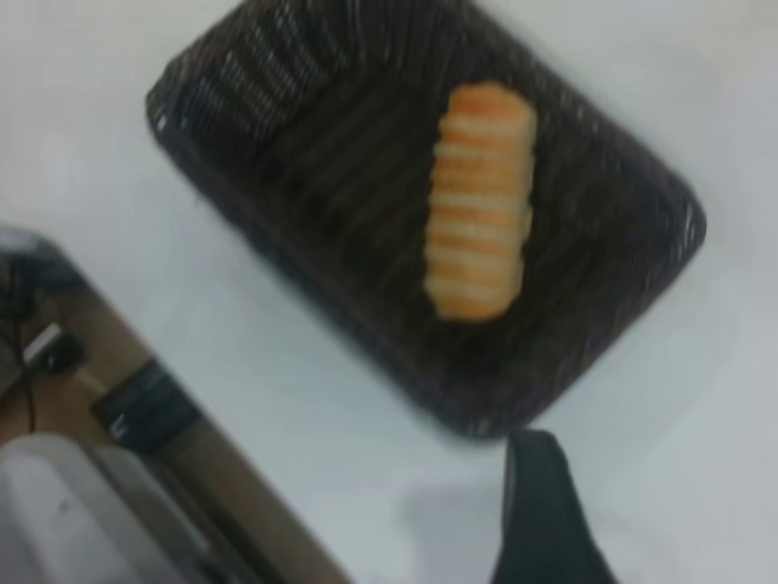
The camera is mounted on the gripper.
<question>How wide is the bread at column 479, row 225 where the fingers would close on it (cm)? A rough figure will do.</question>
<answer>6 cm.</answer>
